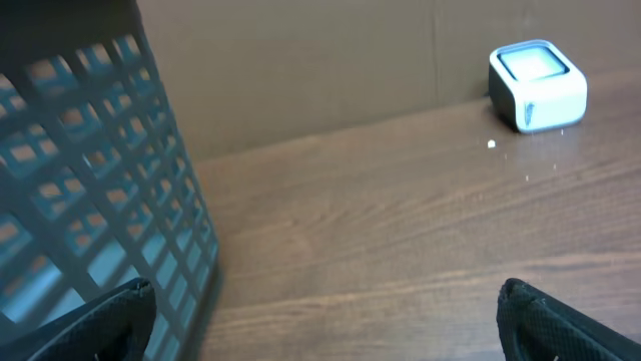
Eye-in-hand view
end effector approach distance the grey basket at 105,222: 3.1 inches
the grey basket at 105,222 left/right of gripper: Left
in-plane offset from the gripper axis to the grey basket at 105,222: 4.7 inches left and 1.0 inches down
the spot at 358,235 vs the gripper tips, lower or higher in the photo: Higher
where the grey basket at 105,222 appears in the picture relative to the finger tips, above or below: Above
